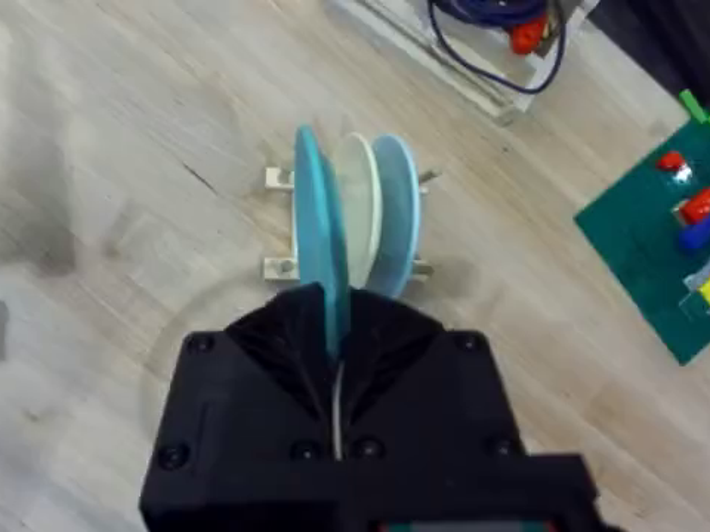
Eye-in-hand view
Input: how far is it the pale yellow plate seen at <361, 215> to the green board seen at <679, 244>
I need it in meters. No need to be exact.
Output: 0.30 meters
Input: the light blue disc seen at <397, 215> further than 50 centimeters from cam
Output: no
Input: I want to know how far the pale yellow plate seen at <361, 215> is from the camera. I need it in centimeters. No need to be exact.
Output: 34 centimeters
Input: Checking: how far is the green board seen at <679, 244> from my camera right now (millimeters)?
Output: 472 millimeters
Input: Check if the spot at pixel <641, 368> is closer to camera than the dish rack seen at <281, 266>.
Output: no
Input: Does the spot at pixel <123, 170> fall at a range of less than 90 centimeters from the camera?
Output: yes
